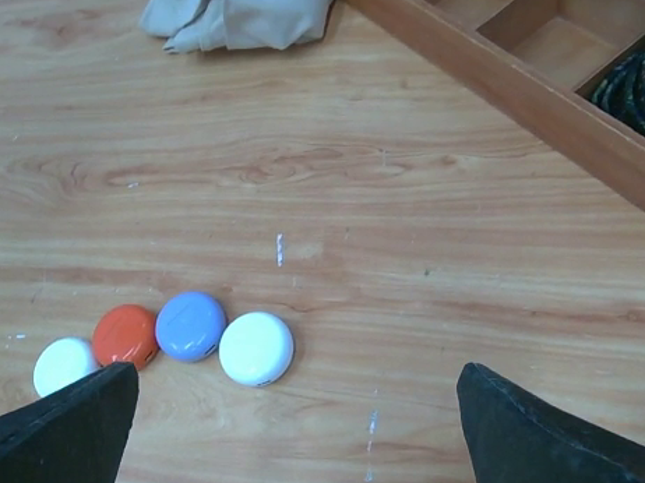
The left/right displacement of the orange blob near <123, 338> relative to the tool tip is 12.9 cm to the left.
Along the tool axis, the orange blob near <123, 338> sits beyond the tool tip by 14.4 cm.
